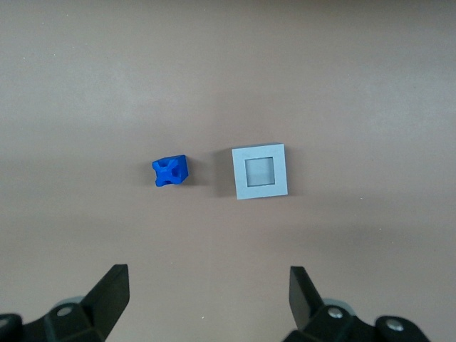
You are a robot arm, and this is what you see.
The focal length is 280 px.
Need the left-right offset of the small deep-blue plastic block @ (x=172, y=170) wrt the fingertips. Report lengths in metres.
Left: 0.097 metres
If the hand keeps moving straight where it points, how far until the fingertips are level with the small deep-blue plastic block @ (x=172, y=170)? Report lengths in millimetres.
337 millimetres
